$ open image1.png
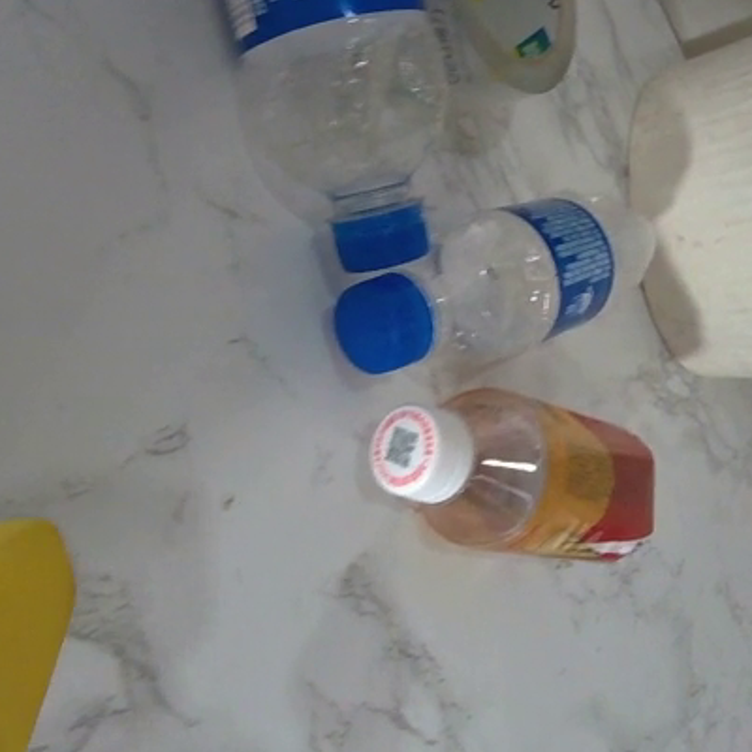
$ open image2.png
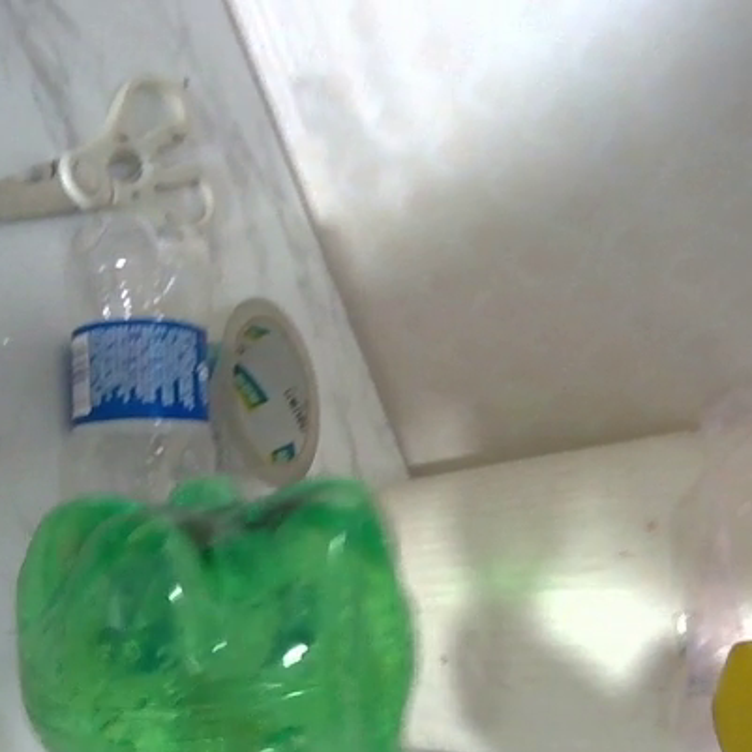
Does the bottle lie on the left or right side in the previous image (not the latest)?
right
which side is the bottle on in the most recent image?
left
